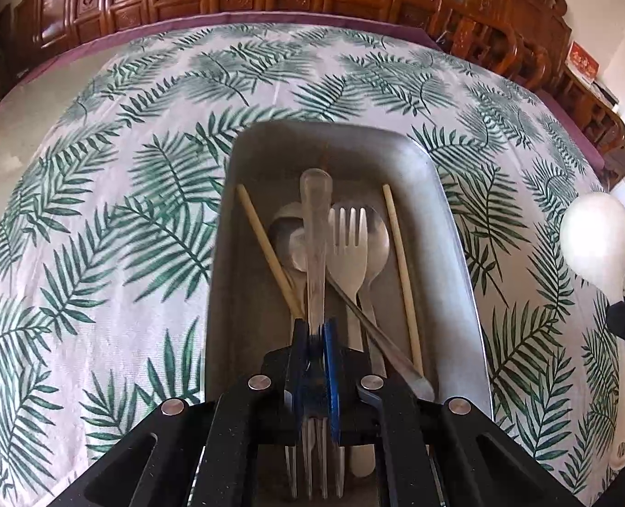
> Guess how far the grey tray located at (439, 251) is from the lens. Give it in cm.
15.0
> How distant is the pale fork located at (349, 244) from the metal fork located at (315, 239) (cm)?
1.9
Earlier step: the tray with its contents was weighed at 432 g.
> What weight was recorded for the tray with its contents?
432 g
> Which has more distance from the camera: the point at (164, 377) or the point at (341, 38)?
point at (341, 38)
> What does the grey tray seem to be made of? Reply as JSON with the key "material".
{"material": "metal"}
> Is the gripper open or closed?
Closed on a utensil
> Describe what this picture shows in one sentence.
A black gripper reaches over a grey tray holding forks, spoons and thin sticks, on a table covered with a leaf-patterned cloth.
